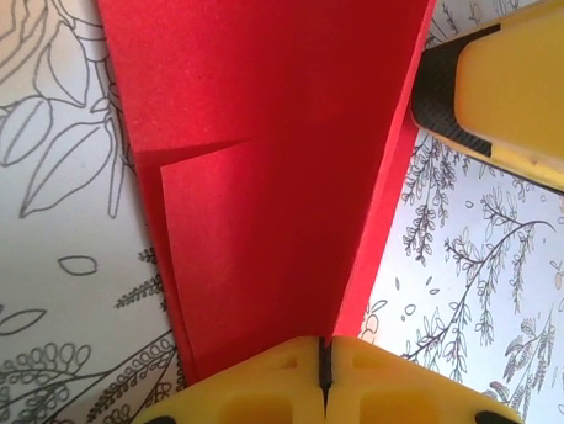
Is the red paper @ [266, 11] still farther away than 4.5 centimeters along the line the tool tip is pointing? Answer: No
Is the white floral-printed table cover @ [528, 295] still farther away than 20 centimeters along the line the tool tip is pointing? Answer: No
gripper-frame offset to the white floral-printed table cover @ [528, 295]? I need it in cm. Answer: Right 8.8 centimeters, down 5.8 centimeters, forward 9.2 centimeters
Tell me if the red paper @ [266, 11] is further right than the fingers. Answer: No
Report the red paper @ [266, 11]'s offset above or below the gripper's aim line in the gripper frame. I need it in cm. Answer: Up 6.1 centimeters
